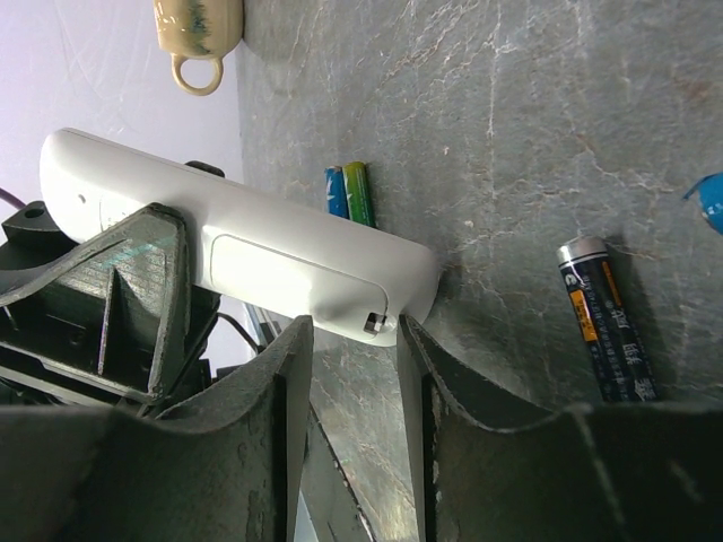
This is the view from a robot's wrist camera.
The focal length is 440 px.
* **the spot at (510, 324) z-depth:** 12.3 cm.
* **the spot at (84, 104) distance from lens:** 58.7 cm.
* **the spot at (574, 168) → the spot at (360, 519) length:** 25.2 cm.
